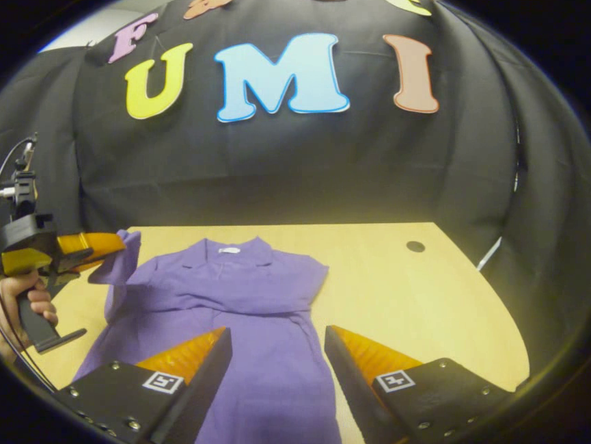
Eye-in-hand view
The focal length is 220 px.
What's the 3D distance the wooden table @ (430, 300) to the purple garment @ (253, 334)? 342 millimetres
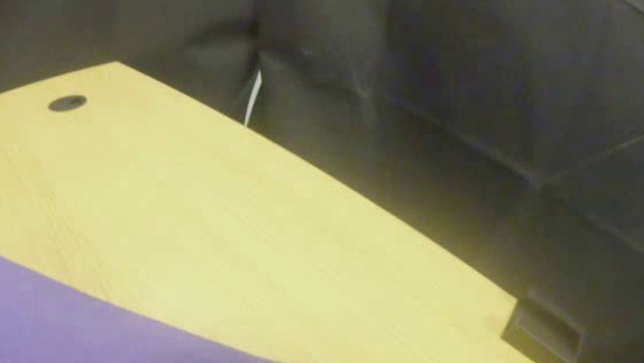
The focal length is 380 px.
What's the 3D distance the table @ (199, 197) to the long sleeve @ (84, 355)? 179 millimetres
